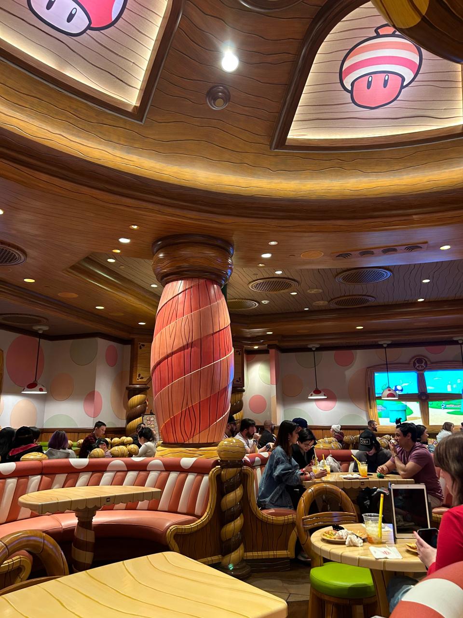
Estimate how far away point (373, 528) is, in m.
2.123
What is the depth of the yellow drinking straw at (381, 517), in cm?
210.2
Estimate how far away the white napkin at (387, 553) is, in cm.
191.3
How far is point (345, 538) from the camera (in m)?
2.152
